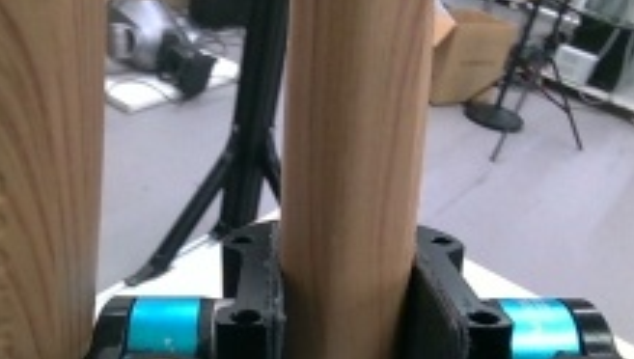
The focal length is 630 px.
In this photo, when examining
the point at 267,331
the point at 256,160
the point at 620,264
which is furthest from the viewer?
the point at 620,264

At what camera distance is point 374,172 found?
0.081 m

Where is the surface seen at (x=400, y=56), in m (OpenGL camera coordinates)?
(0.010, 0.014, -0.077)

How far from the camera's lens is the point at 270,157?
5.257 feet

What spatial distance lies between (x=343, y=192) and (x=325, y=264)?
0.42 inches

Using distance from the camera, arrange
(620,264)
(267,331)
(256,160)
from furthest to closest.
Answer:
(620,264), (256,160), (267,331)

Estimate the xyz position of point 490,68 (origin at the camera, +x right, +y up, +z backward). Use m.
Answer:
(0.826, 0.526, -3.142)

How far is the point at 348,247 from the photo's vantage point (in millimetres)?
83

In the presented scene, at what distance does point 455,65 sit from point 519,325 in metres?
3.020

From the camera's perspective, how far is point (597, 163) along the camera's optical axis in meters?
2.873

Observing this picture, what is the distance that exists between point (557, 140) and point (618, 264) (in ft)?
3.273

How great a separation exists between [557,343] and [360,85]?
0.042m

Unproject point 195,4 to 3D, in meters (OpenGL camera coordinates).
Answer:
(-0.636, 0.900, -3.313)

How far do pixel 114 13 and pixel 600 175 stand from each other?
6.932 feet

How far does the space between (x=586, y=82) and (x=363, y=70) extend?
150.18 inches

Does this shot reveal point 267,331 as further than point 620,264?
No

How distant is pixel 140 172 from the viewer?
1.973m

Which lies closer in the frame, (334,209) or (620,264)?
(334,209)

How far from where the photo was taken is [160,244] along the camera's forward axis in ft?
5.251

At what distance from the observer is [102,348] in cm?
7.9

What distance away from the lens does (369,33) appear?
0.246ft

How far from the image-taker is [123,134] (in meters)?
2.171
